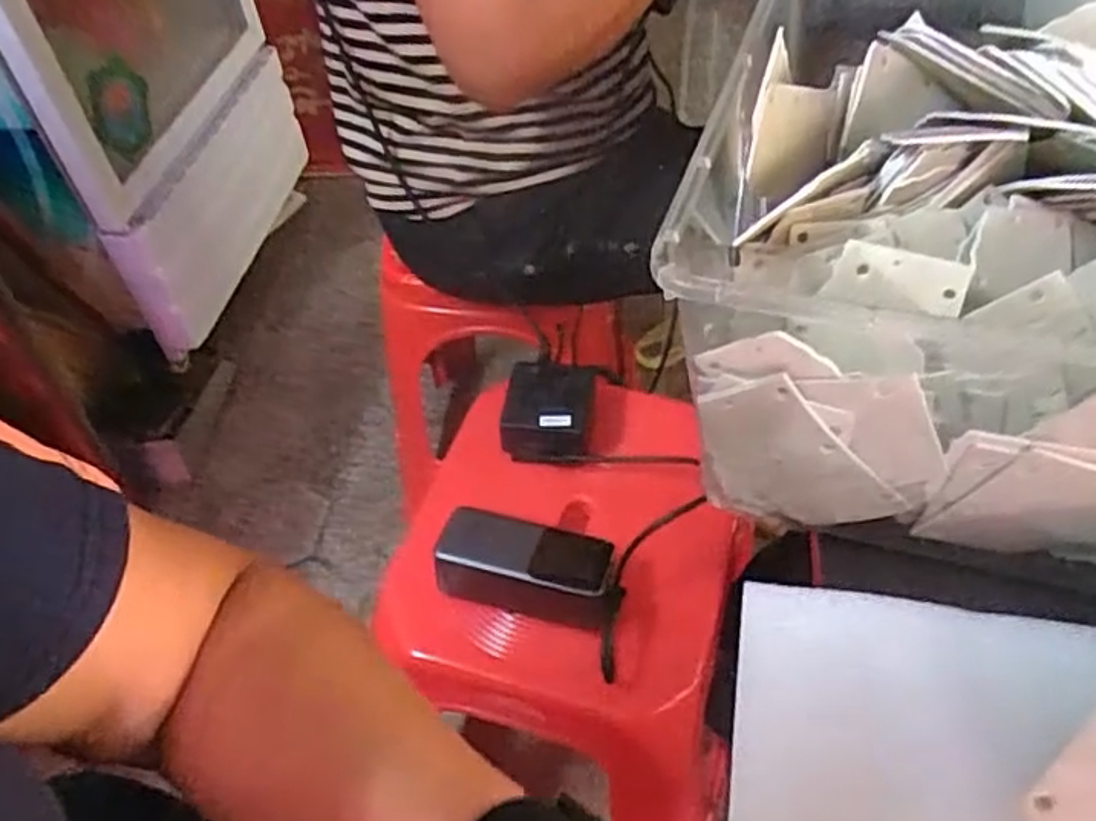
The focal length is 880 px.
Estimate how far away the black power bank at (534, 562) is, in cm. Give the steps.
Endpoints: (435, 546), (609, 588)
Actual size: about 13.5 cm
Size in pixels = sqrt((609 - 435)^2 + (588 - 546)^2) = 179 px
Depth = focal length * actual size / size in pixels = 880 * 13.5 / 179 = 66.4 cm
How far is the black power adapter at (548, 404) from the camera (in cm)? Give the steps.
Endpoints: (546, 359), (546, 462)
Actual size: about 8.9 cm
Size in pixels = 462 - 359 = 103 px
Depth = focal length * actual size / size in pixels = 880 * 8.9 / 103 = 76.0 cm
